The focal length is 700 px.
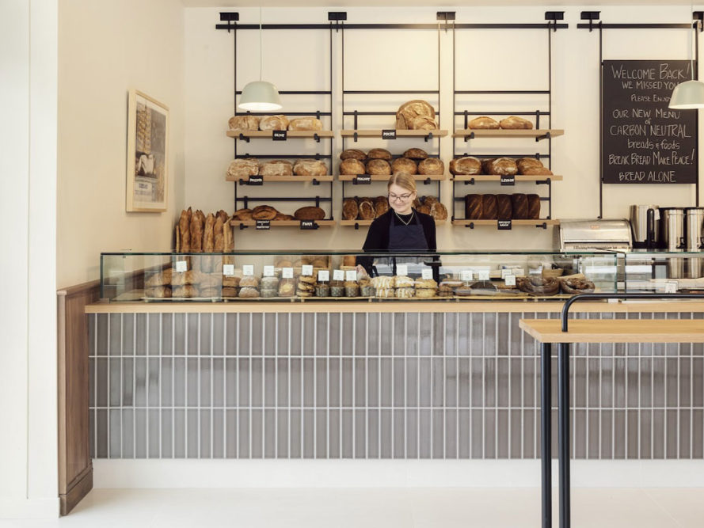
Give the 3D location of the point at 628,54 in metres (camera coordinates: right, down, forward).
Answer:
(1.99, -1.51, 5.07)

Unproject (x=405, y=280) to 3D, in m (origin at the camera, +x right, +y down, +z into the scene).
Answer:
(0.24, 0.07, 3.11)

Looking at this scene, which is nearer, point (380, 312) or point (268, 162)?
point (380, 312)

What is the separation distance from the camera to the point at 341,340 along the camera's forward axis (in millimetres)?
3113

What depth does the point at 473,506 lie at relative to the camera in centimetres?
296

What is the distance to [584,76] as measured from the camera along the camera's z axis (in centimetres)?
507

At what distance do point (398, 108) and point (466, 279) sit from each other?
7.47ft

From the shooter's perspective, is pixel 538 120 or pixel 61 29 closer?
pixel 61 29

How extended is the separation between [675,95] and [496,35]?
56.9 inches

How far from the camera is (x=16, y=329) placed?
9.14ft

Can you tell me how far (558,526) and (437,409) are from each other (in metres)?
0.69

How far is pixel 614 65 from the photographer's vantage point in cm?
503

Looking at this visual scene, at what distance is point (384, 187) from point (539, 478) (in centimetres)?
249

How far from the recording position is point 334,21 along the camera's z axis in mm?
5026

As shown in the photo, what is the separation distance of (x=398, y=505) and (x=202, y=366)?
105cm

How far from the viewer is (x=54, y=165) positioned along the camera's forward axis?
2.78m

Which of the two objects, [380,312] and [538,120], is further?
[538,120]

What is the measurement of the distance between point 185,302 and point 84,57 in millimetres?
1177

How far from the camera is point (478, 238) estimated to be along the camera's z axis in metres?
5.11

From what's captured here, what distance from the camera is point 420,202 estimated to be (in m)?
4.90

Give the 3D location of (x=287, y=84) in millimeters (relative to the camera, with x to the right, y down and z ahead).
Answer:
(-464, -1300, 5043)
